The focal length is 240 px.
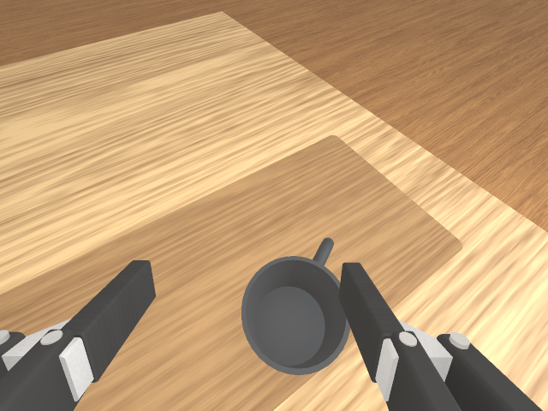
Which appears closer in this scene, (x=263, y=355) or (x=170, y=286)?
(x=263, y=355)

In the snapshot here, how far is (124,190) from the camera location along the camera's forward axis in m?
0.300

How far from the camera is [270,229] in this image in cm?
27.0

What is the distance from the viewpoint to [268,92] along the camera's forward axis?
41.7 cm

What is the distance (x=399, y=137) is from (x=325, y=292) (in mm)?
281

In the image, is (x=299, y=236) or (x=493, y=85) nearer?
(x=299, y=236)

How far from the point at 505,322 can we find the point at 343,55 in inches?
82.94

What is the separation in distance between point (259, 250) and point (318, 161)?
0.152m

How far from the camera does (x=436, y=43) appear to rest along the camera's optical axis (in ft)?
6.432

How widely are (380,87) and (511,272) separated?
1.687m

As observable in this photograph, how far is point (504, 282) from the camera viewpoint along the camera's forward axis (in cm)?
23.8

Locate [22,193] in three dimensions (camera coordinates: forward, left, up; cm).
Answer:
(29.8, 31.8, 1.6)

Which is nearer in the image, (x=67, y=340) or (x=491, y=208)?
(x=67, y=340)

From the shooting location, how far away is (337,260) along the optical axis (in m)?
0.249

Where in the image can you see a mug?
(295, 313)

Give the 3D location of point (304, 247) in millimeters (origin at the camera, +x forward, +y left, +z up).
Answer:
(257, -33, -46)

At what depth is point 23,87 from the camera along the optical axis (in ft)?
1.397

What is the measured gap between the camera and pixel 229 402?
0.186m
